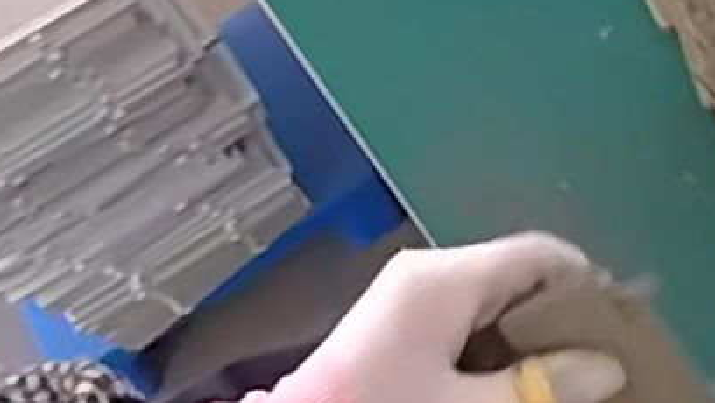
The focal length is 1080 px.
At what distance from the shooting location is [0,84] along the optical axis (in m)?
0.85

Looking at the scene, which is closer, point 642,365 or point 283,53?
point 642,365

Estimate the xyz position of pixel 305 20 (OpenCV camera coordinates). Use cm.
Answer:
(-4.0, -14.1, 84.0)

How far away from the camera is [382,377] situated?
369 millimetres

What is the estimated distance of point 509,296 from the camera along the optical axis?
37.5 centimetres

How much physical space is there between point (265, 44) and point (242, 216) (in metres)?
0.34

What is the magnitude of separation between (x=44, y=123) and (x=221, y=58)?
168 mm

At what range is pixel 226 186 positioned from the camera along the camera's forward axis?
108.5 centimetres

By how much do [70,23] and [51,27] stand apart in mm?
14

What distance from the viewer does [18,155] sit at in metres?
0.93

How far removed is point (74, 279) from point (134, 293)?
0.06 meters

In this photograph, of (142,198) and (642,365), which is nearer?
(642,365)

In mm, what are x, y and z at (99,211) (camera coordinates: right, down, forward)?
(-240, 7, 1047)

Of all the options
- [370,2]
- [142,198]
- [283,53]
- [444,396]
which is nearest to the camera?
[444,396]

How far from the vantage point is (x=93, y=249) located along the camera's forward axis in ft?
3.51

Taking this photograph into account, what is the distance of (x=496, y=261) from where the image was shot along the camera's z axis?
376 millimetres

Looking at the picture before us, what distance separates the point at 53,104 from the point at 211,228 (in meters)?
0.25

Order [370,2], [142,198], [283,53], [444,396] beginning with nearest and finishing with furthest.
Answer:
[444,396] < [370,2] < [142,198] < [283,53]

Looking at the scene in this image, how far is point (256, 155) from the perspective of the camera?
108.8cm

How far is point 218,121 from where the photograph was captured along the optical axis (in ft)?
3.39

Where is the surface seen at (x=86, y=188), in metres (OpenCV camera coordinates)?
(-0.246, -0.014, 1.023)
